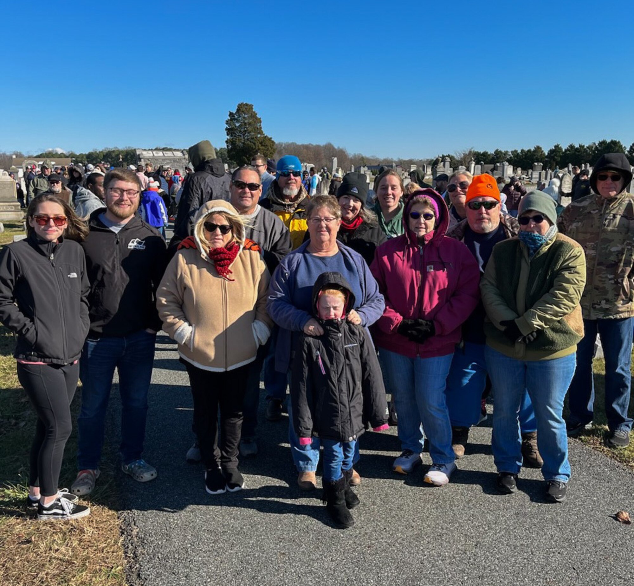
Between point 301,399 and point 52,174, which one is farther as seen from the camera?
point 52,174

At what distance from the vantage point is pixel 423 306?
3.56 meters

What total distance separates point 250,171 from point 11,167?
59.0 m

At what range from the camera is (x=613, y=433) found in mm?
4309

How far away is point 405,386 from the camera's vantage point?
3758 mm

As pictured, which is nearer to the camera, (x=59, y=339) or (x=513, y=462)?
(x=59, y=339)

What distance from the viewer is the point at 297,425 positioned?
3.31 metres

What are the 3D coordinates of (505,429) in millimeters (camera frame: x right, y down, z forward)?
(1316, 953, 3631)

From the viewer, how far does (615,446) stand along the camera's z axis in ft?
13.9

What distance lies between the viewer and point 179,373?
19.1 feet

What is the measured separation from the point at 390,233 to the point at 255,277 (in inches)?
65.3

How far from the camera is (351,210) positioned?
167 inches

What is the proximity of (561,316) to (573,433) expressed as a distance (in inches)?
67.8

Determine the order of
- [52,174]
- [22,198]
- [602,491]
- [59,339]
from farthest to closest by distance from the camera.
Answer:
[22,198] > [52,174] > [602,491] > [59,339]

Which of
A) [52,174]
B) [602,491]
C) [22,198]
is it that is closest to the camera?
[602,491]

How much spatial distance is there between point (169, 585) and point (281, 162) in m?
3.99

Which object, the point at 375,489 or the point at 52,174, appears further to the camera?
the point at 52,174

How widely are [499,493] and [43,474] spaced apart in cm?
295

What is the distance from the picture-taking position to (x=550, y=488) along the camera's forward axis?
3.49 m

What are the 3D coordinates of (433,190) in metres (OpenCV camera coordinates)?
(0.80, -0.70, 3.55)

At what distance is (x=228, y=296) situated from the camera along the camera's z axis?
3398 millimetres

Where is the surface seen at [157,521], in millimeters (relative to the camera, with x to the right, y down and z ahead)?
(-995, 1427, 3240)

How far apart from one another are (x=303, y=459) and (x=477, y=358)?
4.81 ft
